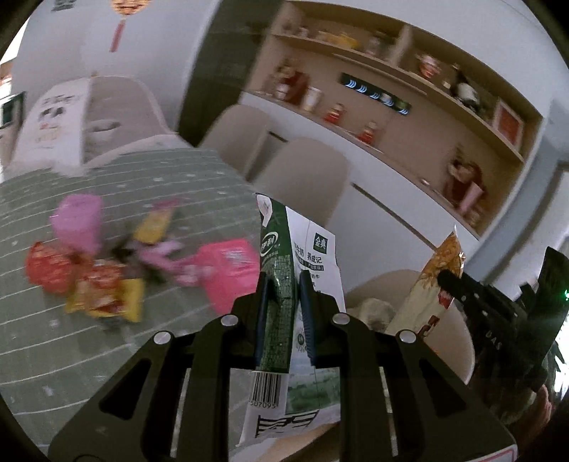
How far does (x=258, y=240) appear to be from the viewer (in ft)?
1.50

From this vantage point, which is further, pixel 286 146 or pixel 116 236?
pixel 286 146

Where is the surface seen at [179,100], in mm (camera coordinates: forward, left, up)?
(1692, 1001, 1230)

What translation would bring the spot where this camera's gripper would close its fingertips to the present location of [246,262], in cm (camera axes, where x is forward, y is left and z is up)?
(21.6, 5.8, -2.2)

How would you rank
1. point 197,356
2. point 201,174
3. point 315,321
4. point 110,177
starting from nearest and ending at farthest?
point 197,356 → point 315,321 → point 110,177 → point 201,174

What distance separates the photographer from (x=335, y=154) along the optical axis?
3.040 feet

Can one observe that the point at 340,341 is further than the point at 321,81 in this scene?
No

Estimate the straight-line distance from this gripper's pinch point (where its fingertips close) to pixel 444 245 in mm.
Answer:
168

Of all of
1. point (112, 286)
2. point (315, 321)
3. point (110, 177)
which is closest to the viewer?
point (315, 321)

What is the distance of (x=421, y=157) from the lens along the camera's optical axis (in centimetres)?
101.7

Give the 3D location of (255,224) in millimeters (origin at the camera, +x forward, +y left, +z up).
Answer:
(492, 61, 6)

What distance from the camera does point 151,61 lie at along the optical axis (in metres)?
1.19

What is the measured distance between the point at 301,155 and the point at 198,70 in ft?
4.63

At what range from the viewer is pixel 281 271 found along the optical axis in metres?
0.11

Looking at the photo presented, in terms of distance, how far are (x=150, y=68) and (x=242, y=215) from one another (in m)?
1.84

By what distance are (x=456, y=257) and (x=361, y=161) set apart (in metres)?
0.92

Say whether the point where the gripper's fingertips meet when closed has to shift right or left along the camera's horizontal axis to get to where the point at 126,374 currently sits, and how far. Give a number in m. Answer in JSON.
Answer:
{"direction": "left", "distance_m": 0.047}

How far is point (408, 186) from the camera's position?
2.909ft

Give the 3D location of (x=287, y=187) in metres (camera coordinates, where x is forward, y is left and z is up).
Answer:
(0.999, -0.023, 0.183)

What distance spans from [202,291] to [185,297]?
3.0 centimetres

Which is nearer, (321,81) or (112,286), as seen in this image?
(112,286)

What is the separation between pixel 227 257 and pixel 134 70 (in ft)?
6.35

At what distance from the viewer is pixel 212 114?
1496mm

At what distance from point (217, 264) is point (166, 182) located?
302 millimetres

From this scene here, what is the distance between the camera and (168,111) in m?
1.70

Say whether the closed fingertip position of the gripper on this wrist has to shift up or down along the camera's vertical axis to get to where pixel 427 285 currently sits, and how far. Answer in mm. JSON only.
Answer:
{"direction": "down", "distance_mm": 24}

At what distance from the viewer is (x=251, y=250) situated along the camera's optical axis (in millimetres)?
375
